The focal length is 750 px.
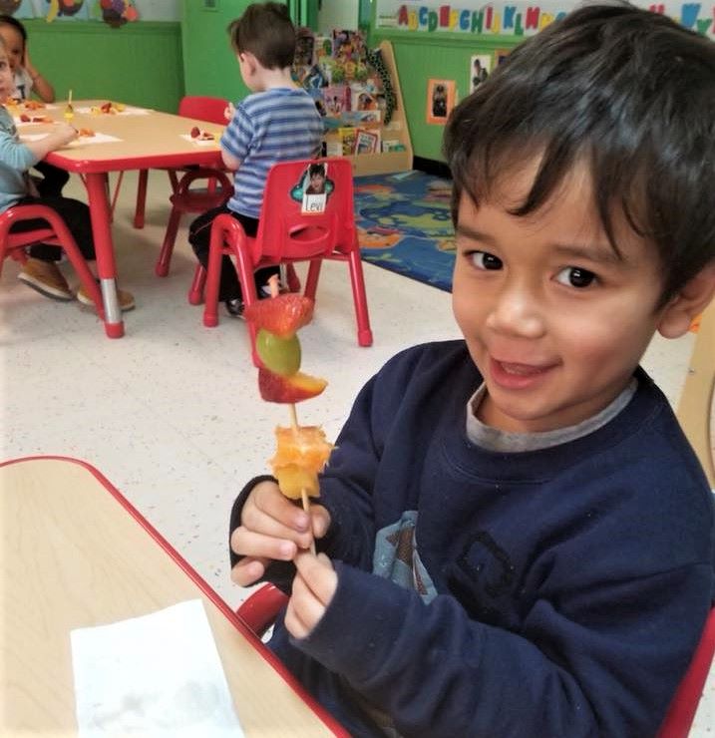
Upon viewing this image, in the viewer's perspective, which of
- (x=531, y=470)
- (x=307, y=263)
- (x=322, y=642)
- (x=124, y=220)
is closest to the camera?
(x=322, y=642)

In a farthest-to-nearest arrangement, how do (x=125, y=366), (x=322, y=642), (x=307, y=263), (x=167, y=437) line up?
(x=307, y=263) > (x=125, y=366) > (x=167, y=437) > (x=322, y=642)

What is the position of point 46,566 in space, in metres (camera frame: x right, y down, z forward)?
(-0.31, 0.20, 0.74)

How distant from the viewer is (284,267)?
3.32 m

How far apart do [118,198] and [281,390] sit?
4.60 m

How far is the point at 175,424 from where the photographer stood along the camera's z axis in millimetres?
2299

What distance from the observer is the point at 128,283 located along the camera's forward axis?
3.45 m

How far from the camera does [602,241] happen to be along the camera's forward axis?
24.1 inches

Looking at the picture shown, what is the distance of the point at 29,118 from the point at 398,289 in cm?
179

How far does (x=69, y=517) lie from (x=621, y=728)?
0.57 metres

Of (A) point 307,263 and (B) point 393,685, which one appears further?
(A) point 307,263

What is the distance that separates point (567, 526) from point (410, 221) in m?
3.96

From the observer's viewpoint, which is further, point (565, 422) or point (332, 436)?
point (332, 436)

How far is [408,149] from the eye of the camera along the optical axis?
5879 millimetres

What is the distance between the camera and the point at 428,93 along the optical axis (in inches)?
223

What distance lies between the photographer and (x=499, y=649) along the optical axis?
639 mm

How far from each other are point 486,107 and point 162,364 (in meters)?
2.16

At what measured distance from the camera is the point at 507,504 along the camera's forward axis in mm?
751

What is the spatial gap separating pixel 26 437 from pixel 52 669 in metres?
1.71

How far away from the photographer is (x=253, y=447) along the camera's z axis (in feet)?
7.20

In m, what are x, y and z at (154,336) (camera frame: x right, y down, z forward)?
(-0.78, -0.12, 2.90)

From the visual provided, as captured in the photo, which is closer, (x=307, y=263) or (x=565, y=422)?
(x=565, y=422)

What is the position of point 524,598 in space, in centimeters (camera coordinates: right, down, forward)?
(16, 22, 73)
